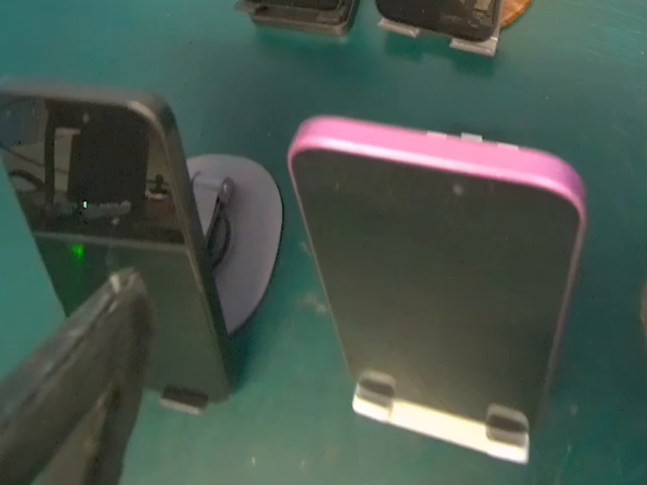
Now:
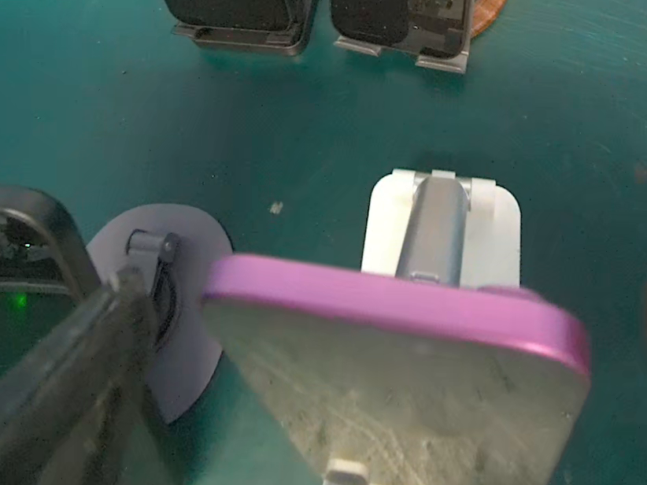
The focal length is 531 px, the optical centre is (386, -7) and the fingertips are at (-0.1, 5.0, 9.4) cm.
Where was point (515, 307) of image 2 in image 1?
[535, 159]
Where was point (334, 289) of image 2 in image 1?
[393, 142]
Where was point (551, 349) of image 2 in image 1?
[559, 185]
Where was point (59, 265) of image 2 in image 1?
[162, 166]
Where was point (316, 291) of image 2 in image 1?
[378, 143]
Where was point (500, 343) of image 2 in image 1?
[520, 179]
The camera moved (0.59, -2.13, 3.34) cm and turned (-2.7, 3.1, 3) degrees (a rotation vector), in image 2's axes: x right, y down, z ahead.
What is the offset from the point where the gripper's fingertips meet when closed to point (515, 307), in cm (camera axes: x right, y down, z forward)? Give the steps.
Match in image 1: (535, 159)
Lens distortion: small
Corrected for the turn = (535, 159) rotated by (2.7, -3.1, -3) degrees = (510, 123)
Shift in y = 123 - 307 = -184 px
Pixels from centre = 123 - (-7) = 130 px
Depth = (focal length * move down - pixels from centre * move ahead) / shift = (531 * (-2.13) - 130 * 3.34) / (-184) = (-1131.03 - 434.2) / (-184) = -1565.23 / (-184) = 8.5 cm
Right of the camera ≈ 2.1 cm
Down from the camera ≈ 4.7 cm
From the fingertips = (right, down, depth) - fingertips = (2.1, 4.7, 8.5) - (-0.1, 5.0, 9.4) = (2.2, -0.3, -0.9) cm
If I closed now, would that point be between the fingertips? maybe
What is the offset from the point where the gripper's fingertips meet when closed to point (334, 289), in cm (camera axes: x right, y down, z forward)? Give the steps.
Match in image 1: (393, 142)
Lens distortion: small
Corrected for the turn = (393, 142) rotated by (2.7, -3.1, -3) degrees = (371, 116)
Shift in y = 116 - 289 = -173 px
Pixels from centre = 116 - (-7) = 123 px
Depth = (focal length * move down - pixels from centre * move ahead) / shift = (531 * (-2.13) - 123 * 3.34) / (-173) = (-1131.03 - 410.82) / (-173) = -1541.85 / (-173) = 8.9 cm
Right of the camera ≈ -0.9 cm
Down from the camera ≈ 4.7 cm
From the fingertips = (right, down, depth) - fingertips = (-0.9, 4.7, 8.9) - (-0.1, 5.0, 9.4) = (-0.8, -0.3, -0.5) cm
If I closed now, would that point be between the fingertips? yes
